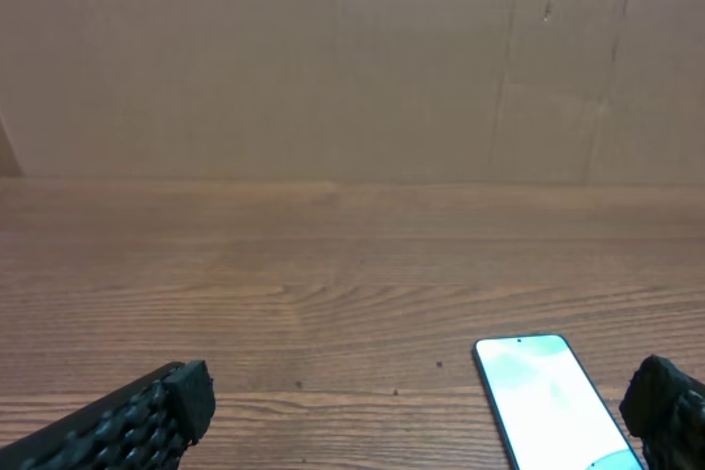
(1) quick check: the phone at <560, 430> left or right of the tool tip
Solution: It's right for the phone at <560, 430>.
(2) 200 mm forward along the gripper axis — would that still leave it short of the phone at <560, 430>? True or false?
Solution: false
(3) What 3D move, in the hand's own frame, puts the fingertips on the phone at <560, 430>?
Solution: Go 101 mm to the right, 156 mm down and 116 mm forward.
